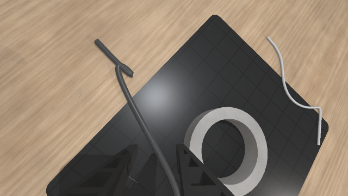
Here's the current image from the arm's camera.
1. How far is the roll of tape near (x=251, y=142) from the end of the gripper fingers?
147 millimeters from the fingertips.
